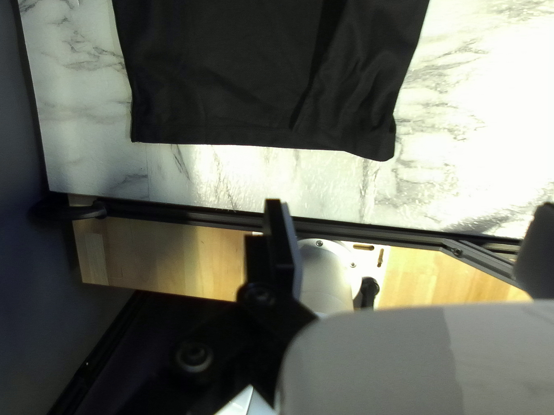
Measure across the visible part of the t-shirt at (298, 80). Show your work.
True size ~ 32.8 cm
Edge pixels: (129, 80), (402, 80)
Size in pixels = 402 - 129 = 273 px
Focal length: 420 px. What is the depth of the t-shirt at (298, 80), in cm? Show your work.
Distance = focal length * true size / size in pixels = 420 * 32.8 / 273 = 50.5 cm
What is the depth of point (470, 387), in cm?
6.2
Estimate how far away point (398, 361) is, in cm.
6.7
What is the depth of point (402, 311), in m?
0.076
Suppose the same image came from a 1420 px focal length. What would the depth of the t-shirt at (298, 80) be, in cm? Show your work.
Distance = focal length * true size / size in pixels = 1420 * 32.8 / 273 = 170.6 cm
